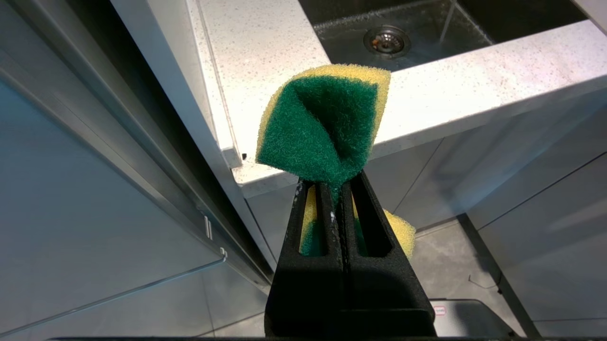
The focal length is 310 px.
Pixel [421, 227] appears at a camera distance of 41.2 inches.
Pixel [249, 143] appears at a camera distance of 14.2 inches.
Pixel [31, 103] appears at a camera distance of 6.2 inches.
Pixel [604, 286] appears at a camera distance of 28.1 inches.
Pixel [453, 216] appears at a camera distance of 41.7 inches.
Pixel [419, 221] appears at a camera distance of 37.5 inches.
